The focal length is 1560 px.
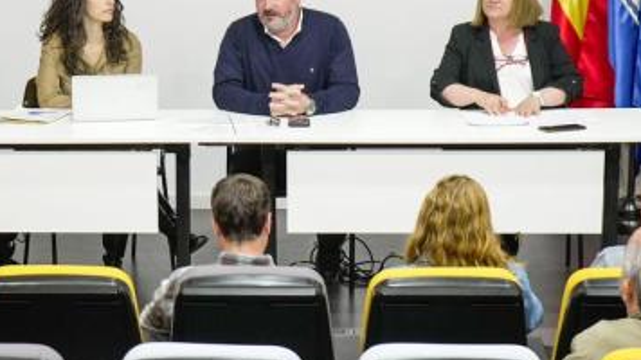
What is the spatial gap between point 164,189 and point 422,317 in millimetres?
3023

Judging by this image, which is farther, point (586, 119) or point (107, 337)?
point (586, 119)

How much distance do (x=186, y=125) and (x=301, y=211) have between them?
1.86 ft

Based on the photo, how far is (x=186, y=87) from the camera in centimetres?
780

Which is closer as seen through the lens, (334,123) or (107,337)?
(107,337)

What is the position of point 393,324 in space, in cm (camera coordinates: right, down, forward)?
(17, 35, 373)

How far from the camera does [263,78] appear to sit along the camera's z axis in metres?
6.39

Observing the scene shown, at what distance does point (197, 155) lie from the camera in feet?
25.8

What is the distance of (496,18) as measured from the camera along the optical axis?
635 cm

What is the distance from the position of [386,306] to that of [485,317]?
24 centimetres

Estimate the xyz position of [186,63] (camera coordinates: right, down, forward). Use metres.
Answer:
(-0.67, -0.58, 7.78)

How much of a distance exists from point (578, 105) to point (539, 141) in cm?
194

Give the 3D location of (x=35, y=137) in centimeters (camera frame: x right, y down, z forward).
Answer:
(-106, -16, 576)

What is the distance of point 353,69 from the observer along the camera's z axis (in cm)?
639

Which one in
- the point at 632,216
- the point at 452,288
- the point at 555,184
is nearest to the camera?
the point at 452,288

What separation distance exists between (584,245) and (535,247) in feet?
0.73

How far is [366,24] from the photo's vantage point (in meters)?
7.76

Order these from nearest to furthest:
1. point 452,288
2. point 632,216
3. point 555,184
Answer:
1. point 452,288
2. point 555,184
3. point 632,216

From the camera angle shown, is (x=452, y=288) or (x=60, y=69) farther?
(x=60, y=69)

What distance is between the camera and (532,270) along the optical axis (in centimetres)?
675

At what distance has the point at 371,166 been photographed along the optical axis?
5.82 meters

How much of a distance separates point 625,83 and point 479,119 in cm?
171

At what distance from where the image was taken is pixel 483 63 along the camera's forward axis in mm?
6393
